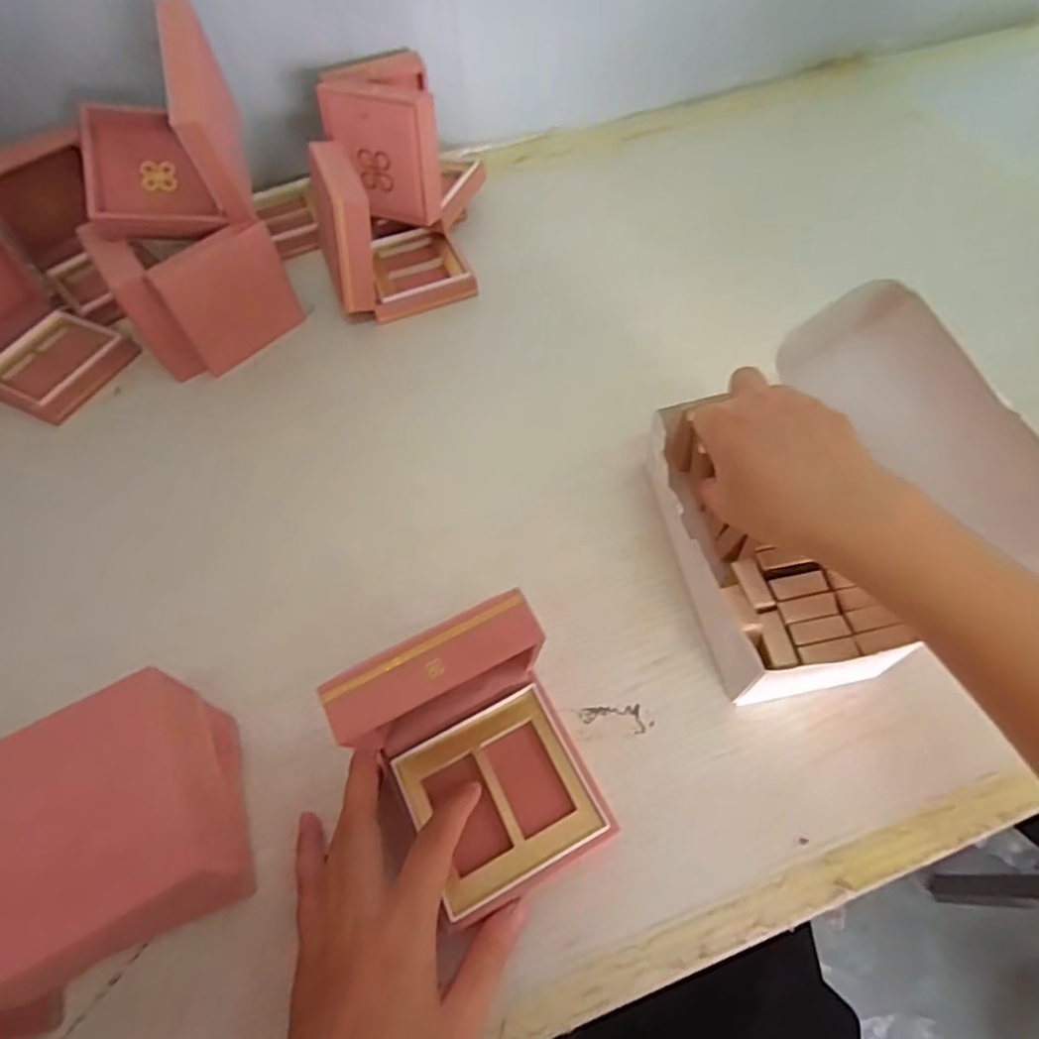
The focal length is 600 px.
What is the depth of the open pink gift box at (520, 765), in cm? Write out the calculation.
Edges: (410, 637), (533, 886)
True size ≈ 12.0 cm
Apparent size = √((533 − 410)² + (886 − 637)²) = 278 px
Depth = focal length × true size / apparent size = 600 × 12.0 / 278 = 25.9 cm
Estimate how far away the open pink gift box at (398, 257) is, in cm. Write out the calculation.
Edges: (327, 141), (385, 324)
True size ≈ 15.5 cm
Apparent size = √((385 − 327)² + (324 − 141)²) = 192 px
Depth = focal length × true size / apparent size = 600 × 15.5 / 192 = 48.4 cm
